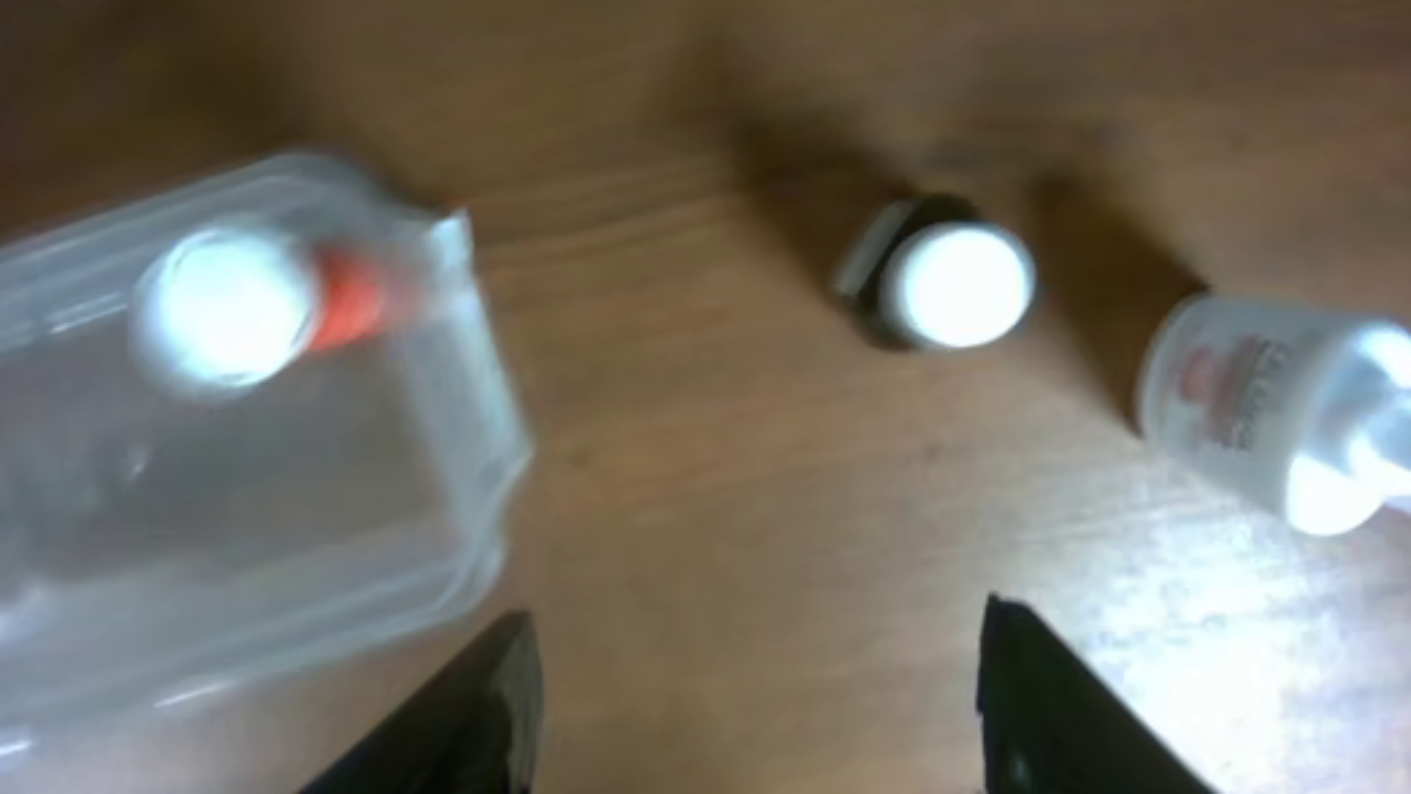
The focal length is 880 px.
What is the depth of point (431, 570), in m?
0.346
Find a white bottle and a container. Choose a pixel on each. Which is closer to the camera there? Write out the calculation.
White bottle: pixel (1285, 402), depth ≈ 24.4 cm
Container: pixel (147, 543), depth ≈ 34.5 cm
Compare the depths: 24.4 < 34.5
Closer to the camera: white bottle
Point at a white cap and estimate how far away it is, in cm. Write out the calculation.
Pixel: (231, 294)
Edge pixels: (189, 237), (261, 380)
Size in pixels = √((261 − 189)² + (380 − 237)²) = 160 px
True size ≈ 3.4 cm
Distance = focal length × true size ÷ size in pixels = 880 × 3.4 ÷ 160 = 18.7 cm
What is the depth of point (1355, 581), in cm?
34.0
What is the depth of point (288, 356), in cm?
19.7
